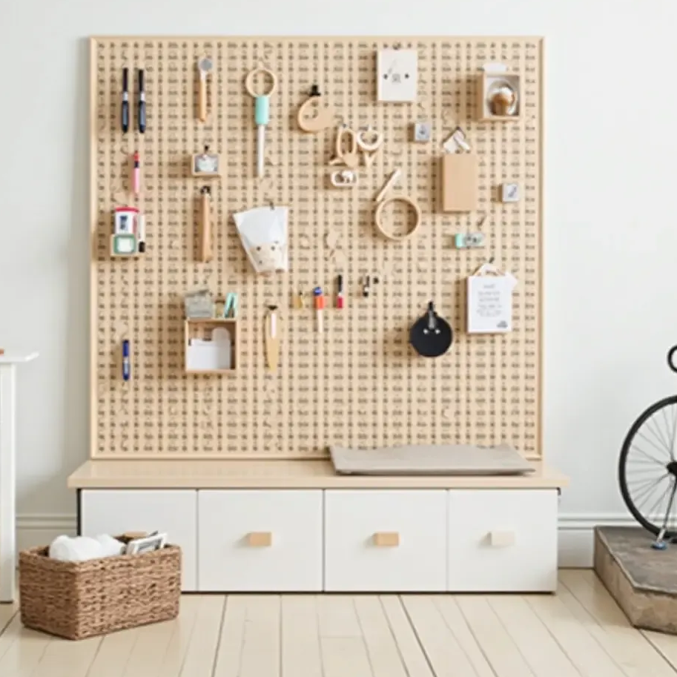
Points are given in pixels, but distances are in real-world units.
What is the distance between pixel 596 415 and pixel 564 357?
250 mm

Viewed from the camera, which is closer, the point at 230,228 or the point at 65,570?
the point at 65,570

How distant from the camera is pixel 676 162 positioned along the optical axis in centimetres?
443

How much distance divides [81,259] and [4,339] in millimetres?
398

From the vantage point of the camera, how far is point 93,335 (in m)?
4.35

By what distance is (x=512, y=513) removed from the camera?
4.03m

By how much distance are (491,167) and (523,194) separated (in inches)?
5.9

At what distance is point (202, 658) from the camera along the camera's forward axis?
11.1 feet

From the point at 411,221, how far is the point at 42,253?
132cm

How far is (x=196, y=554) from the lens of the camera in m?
4.02

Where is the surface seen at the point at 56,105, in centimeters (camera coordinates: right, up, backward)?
(-100, 83, -437)

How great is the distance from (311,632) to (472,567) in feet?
2.23

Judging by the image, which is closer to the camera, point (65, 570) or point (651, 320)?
point (65, 570)

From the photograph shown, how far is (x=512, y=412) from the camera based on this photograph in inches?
174

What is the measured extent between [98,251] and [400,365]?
45.1 inches

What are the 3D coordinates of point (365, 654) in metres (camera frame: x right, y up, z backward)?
(0.07, -0.88, -3.42)

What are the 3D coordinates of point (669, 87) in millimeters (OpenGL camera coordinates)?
(1198, 908, -4420)

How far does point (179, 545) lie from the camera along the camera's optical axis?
401cm

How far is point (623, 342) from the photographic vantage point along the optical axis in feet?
14.7

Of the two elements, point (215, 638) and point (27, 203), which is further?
point (27, 203)

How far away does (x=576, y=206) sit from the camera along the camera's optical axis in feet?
14.5
